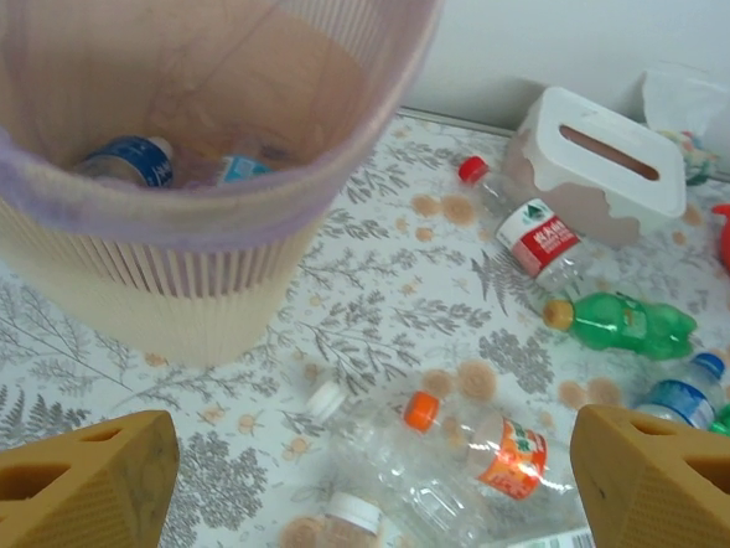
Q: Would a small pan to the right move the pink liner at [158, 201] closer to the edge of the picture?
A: yes
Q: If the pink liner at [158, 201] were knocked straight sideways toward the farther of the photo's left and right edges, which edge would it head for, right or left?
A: right
